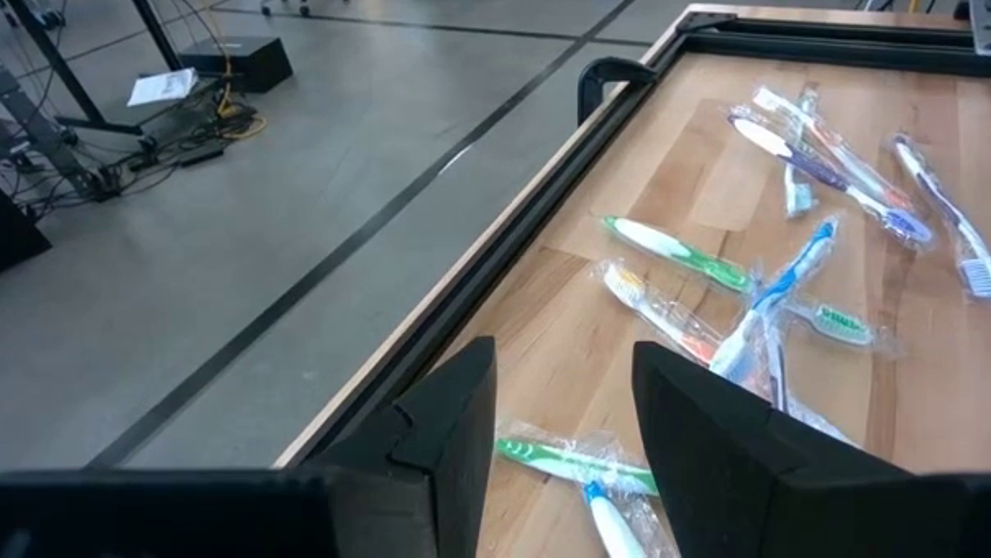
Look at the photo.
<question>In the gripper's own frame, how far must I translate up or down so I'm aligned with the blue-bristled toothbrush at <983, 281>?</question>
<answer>It's 2.4 inches down in the gripper's frame.</answer>
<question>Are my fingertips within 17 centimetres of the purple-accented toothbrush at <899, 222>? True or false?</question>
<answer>false</answer>
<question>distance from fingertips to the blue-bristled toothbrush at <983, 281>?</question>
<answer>13.5 inches from the fingertips.</answer>
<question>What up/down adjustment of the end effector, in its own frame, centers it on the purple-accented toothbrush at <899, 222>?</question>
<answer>Move the gripper 1.6 inches down.</answer>
